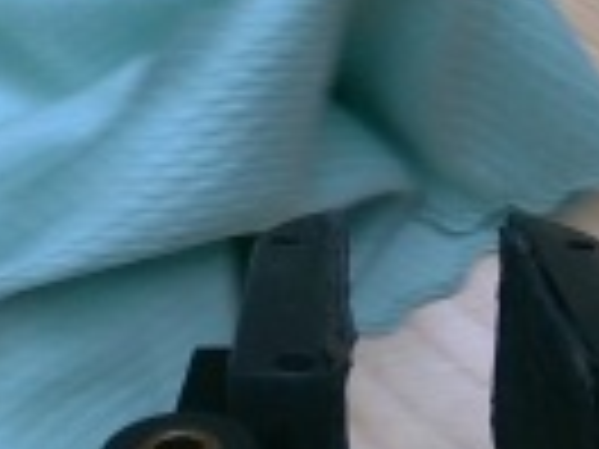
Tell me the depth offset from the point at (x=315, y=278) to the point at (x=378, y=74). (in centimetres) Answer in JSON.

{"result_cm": 7.4}

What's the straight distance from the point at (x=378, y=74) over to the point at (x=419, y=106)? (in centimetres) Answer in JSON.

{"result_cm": 0.9}

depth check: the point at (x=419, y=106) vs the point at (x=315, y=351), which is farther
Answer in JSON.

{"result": "point at (x=419, y=106)"}

